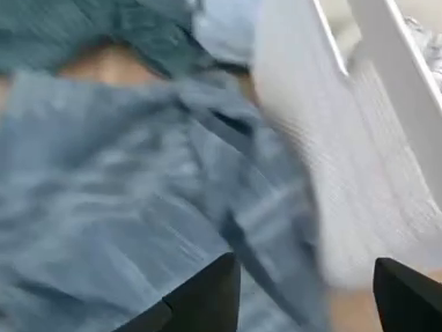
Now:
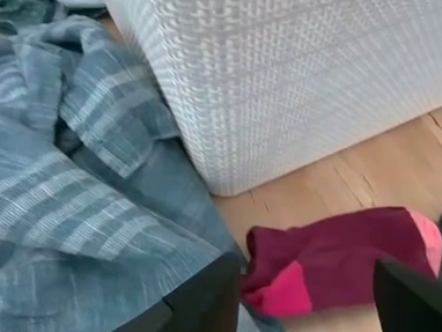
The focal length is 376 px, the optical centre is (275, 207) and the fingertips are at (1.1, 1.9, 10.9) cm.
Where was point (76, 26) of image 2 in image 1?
[253, 117]
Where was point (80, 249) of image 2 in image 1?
out of view
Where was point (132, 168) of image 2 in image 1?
[284, 274]
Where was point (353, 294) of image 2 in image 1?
out of view
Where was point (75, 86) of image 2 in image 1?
[249, 184]
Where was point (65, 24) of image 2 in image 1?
[237, 109]
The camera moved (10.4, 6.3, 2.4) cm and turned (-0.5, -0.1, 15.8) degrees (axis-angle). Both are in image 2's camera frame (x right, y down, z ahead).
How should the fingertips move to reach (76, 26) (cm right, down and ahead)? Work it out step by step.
In image 1: (253, 117)
Lens distortion: small
With the camera's turn undone = (253, 117) rotated by (0.5, 0.1, -15.8) degrees = (229, 123)
Disparity in x = 229 - 76 = 153 px
Pixels from centre = 229 - 275 = -46 px
Depth = (focal length · move right - pixels from centre · move ahead) / disparity = (376 · 10.4 - (-46) · 2.4) / 153 = (3910.4 - (-110.4)) / 153 = 4020.8 / 153 = 26.3 cm
Right of the camera ≈ -14.1 cm
Down from the camera ≈ -12.9 cm
From the fingertips = (right, down, depth) - fingertips = (-14.1, -12.9, 26.3) - (1.1, 1.9, 10.9) = (-15.2, -14.8, 15.4) cm
Between the fingers? no
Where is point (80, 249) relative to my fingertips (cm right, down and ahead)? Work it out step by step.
In image 1: out of view, so can't triangulate
Depth by eye ≈ 18.7 cm
Right of the camera = (x - centre x) · depth / focal length = (80 - 275) · 18.7 / 376 = -9.7 cm
Down from the camera = (y - centre y) · depth / focal length = (249 - 207) · 18.7 / 376 = 2.1 cm
From the fingertips = (right, down, depth) - fingertips = (-9.7, 2.1, 18.7) - (1.1, 1.9, 10.9) = (-10.8, 0.2, 7.8) cm
Between the fingers? no
